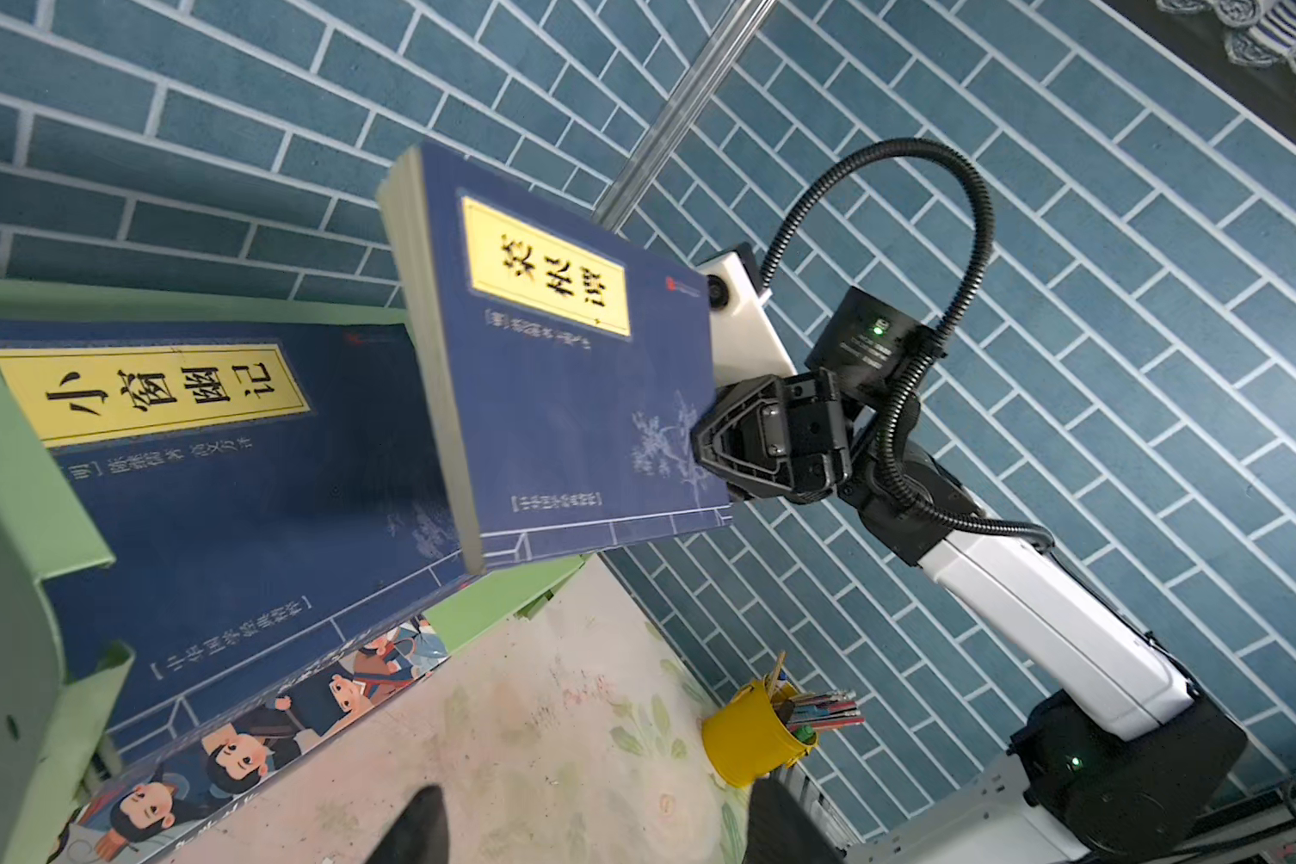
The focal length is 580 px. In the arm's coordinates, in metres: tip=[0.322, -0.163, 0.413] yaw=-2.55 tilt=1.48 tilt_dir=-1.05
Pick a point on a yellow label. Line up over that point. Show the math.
Yellow label: pixel (528, 267)
Spot straight below the gripper: below the picture
Gap right in the picture ≈ -0.040 m
Gap up in the picture ≈ 0.167 m
Picture right, in the arm's axes = (cos(yaw), sin(yaw)) = (cos(-2.55), sin(-2.55)) = (-0.830, -0.558)
Picture up, in the arm's axes = (-sin(yaw), cos(yaw)) = (0.558, -0.830)
Move = gap right × picture right + gap up × picture up = -0.040 × (-0.830, -0.558) + 0.167 × (0.558, -0.830) = (0.126, -0.116) m
New position = tip + move = (0.322, -0.163) + (0.126, -0.116) = (0.448, -0.279) m
Length of the move = √(0.126² + (-0.116)²) = 0.171 m
Already lined up (within 0.02 m)? 0.171 ≥ 0.02, so no
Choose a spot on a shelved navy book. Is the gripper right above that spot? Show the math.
Shelved navy book: pixel (558, 321)
Spot straight below the gripper: below the picture
Gap right in the picture ≈ -0.020 m
Gap up in the picture ≈ 0.165 m
Picture right, in the arm's axes = (cos(yaw), sin(yaw)) = (cos(-2.55), sin(-2.55)) = (-0.830, -0.558)
Picture up, in the arm's axes = (-sin(yaw), cos(yaw)) = (0.558, -0.830)
Move = gap right × picture right + gap up × picture up = -0.020 × (-0.830, -0.558) + 0.165 × (0.558, -0.830) = (0.109, -0.126) m
New position = tip + move = (0.322, -0.163) + (0.109, -0.126) = (0.431, -0.289) m
Length of the move = √(0.109² + (-0.126)²) = 0.167 m
Lined up (within 0.02 m)? 0.167 ≥ 0.02, so no
